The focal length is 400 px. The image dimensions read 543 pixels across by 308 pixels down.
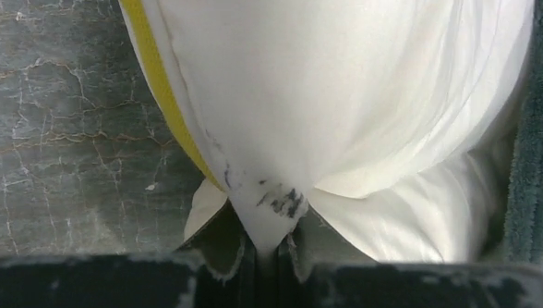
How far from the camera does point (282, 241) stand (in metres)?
0.088

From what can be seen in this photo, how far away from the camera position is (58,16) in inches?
6.86

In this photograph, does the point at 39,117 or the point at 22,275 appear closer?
the point at 22,275

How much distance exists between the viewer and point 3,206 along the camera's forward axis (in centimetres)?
19.5

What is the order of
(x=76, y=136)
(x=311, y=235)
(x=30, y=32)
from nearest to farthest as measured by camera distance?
(x=311, y=235)
(x=30, y=32)
(x=76, y=136)

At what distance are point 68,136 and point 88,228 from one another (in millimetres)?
55

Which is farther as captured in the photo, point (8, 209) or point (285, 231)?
point (8, 209)

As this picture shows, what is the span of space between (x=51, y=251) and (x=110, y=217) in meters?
0.033

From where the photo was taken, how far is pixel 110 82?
7.72 inches

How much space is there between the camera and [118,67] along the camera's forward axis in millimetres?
195

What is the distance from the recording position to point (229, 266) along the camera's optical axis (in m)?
0.070

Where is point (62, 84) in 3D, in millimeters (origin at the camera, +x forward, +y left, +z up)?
(186, 99, 33)

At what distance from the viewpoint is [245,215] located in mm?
97

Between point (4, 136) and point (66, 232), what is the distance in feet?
0.201

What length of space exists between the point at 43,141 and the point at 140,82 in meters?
0.054

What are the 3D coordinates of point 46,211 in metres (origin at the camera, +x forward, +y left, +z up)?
(0.206, 0.115, -0.029)

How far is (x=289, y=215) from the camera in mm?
99

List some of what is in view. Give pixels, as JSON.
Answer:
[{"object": "pillow", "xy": [273, 203]}]
